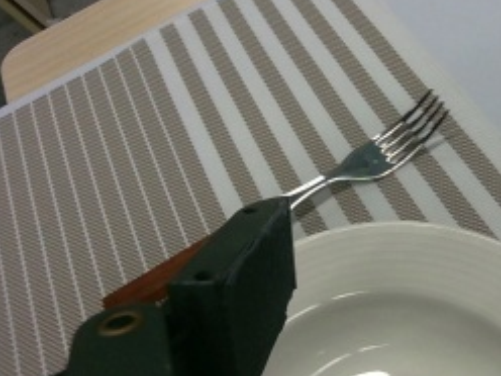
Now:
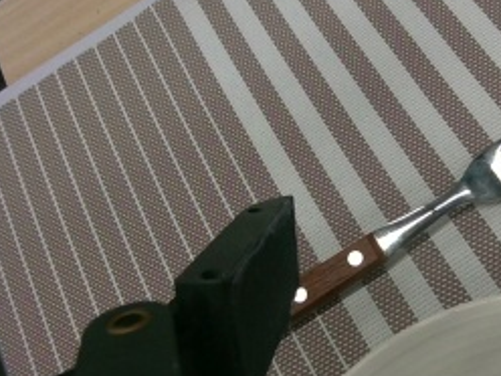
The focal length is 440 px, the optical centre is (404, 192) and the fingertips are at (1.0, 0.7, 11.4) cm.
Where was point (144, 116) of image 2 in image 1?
[112, 125]
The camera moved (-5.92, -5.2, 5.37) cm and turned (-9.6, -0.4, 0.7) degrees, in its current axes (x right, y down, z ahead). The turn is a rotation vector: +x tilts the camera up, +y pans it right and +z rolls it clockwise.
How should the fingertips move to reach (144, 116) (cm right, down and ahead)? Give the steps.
In image 1: (112, 125)
Lens distortion: small
Without the rotation = (112, 125) rotated by (9.6, 0.4, -0.7) degrees = (104, 51)
Shift in y = 51 - 116 = -65 px
Pixels from centre = 51 - 192 = -141 px
Depth = (focal length × move down - pixels from centre × move ahead) / shift = (440 × (-5.2) - (-141) × 5.37) / (-65) = (-2288 - (-757.17)) / (-65) = -1530.83 / (-65) = 23.6 cm
Right of the camera = (x - centre x) × depth / focal length = (144 - 404) × 23.6 / 440 = -13.9 cm
Down from the camera = (y - centre y) × depth / focal length = (116 - 192) × 23.6 / 440 = -4.1 cm
Offset = (right, down, depth) - fingertips = (-13.9, -4.1, 23.6) - (1.0, 0.7, 11.4) = (-14.9, -4.8, 12.2) cm
Is that point where the fingertips would close? no
